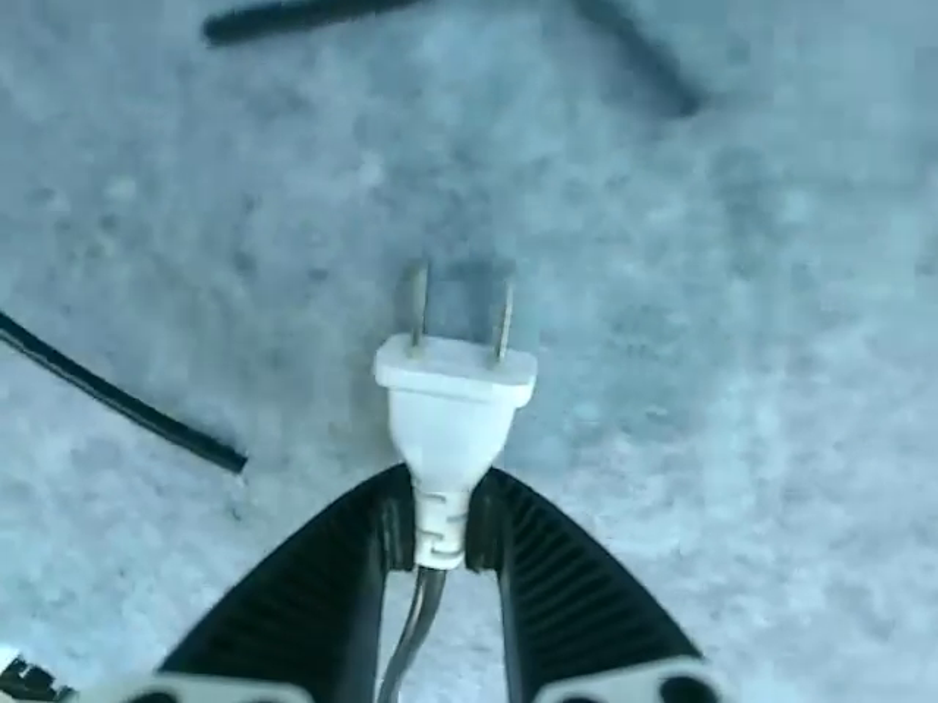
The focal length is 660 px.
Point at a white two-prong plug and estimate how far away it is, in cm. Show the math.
Position in the image: (458, 391)
Opposite edges: (389, 394), (505, 441)
Span in pixels = sqrt((505 - 389)^2 + (441 - 394)^2) = 125 px
Actual span ≈ 2.0 cm
Distance from the camera = focal length * actual span / span in pixels = 660 * 2.0 / 125 = 10.6 cm
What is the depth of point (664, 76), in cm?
8.2
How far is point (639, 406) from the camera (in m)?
0.109
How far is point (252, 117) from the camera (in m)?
0.096
